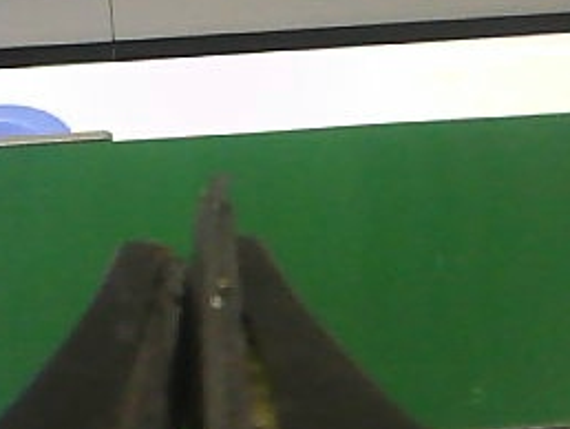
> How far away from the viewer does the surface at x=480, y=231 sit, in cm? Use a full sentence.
Measured from the camera, the surface at x=480, y=231 is 38.7 cm away.
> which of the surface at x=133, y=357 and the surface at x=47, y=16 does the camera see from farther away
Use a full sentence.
Between the surface at x=133, y=357 and the surface at x=47, y=16, the greater distance from the camera belongs to the surface at x=47, y=16.
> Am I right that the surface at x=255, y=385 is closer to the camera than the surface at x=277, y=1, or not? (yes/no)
Yes
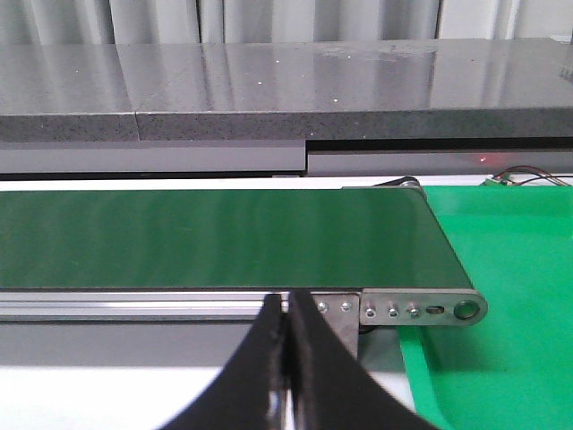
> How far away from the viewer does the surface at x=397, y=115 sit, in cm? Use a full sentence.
Measured from the camera, the surface at x=397, y=115 is 56.0 cm away.
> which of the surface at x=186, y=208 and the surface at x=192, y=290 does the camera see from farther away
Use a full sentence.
Between the surface at x=186, y=208 and the surface at x=192, y=290, the greater distance from the camera belongs to the surface at x=186, y=208.
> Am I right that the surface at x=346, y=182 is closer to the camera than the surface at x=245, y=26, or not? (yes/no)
Yes
